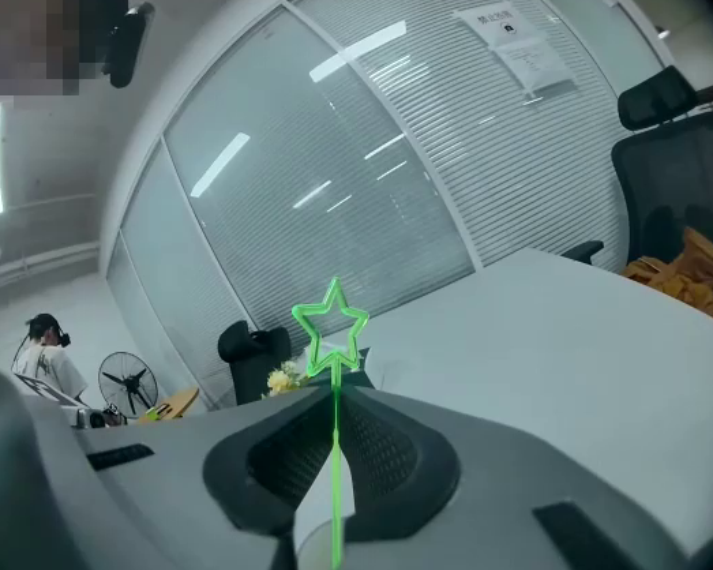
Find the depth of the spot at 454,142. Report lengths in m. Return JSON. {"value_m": 0.613}
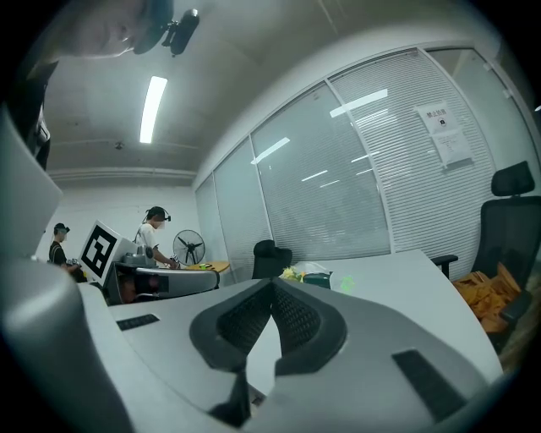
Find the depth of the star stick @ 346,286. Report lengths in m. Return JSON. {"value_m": 0.554}
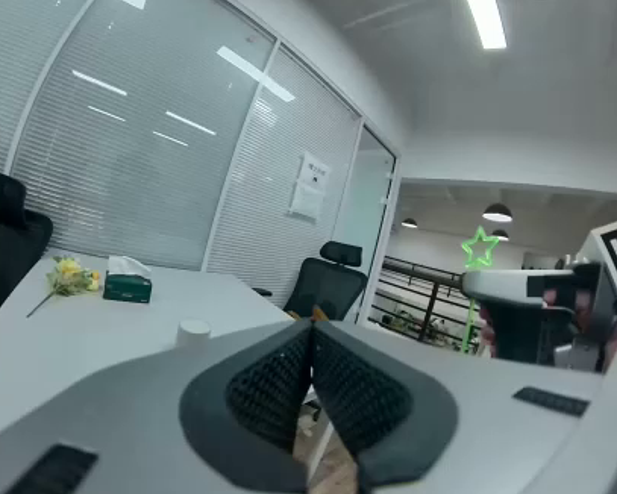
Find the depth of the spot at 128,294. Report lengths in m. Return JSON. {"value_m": 0.647}
